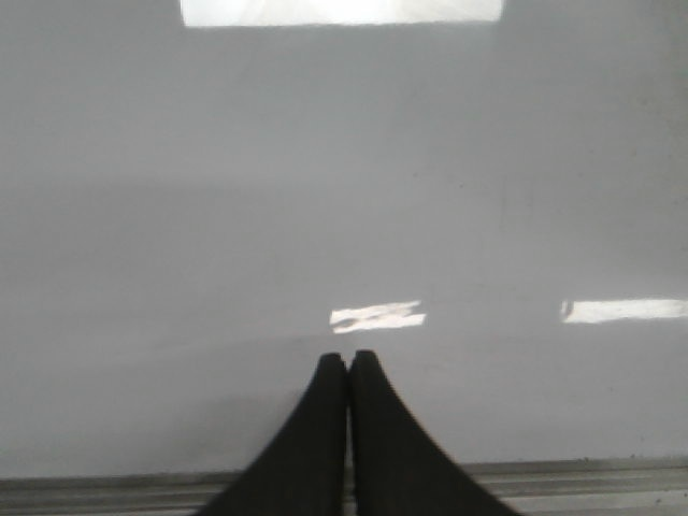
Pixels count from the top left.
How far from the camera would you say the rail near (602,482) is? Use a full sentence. The distance from the camera to the rail near (602,482) is 0.147 meters.
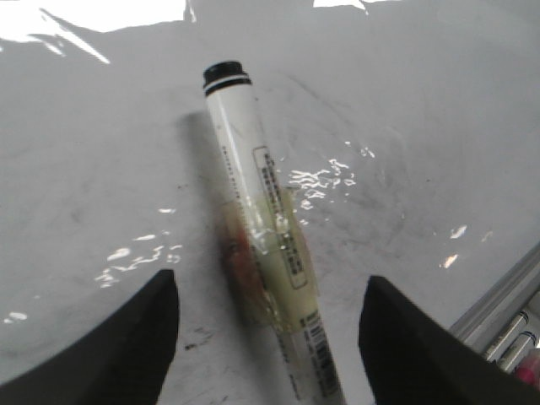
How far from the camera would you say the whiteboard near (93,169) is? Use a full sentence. The distance from the camera to the whiteboard near (93,169) is 0.124 meters.
